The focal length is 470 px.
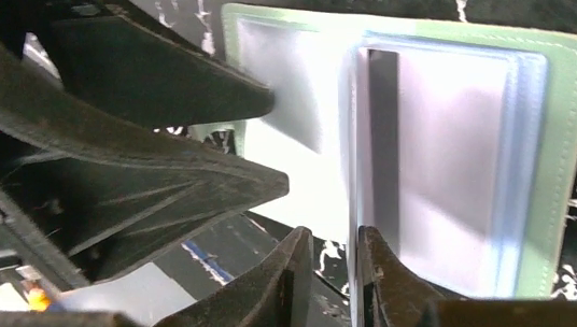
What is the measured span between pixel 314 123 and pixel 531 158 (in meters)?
0.093

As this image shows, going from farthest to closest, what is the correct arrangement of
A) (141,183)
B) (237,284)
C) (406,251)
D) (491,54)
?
(406,251)
(141,183)
(491,54)
(237,284)

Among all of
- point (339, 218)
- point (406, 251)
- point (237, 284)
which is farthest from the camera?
point (339, 218)

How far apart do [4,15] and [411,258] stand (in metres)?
0.163

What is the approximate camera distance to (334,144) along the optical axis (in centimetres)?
19.8

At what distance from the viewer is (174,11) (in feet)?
0.818

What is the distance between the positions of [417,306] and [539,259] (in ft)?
0.300

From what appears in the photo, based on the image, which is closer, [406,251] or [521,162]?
[521,162]

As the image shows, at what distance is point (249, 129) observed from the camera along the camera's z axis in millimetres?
236

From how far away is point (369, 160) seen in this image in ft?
0.603

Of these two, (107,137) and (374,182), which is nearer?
(107,137)

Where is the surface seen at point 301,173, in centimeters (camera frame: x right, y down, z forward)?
(0.7, 0.5, 22.0)

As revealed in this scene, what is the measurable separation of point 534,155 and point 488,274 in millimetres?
50

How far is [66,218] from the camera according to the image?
0.516 ft

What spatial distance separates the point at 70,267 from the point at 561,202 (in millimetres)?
157

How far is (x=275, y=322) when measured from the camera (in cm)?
8.5

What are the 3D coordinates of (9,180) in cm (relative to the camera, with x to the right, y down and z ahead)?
(-7.0, 0.4, 13.0)

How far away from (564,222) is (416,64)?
7.0cm

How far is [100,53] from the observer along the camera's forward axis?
180mm

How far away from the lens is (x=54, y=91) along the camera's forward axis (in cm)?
12.8

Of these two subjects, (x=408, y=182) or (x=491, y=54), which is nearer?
(x=491, y=54)

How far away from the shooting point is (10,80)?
11.5 cm

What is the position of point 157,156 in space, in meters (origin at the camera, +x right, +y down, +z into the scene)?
(-0.038, -0.002, 0.146)
